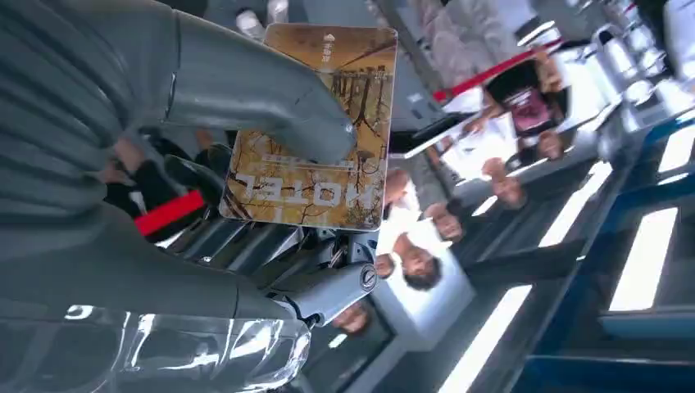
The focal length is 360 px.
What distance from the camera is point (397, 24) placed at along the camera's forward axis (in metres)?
2.015

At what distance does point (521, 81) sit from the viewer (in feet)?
8.341
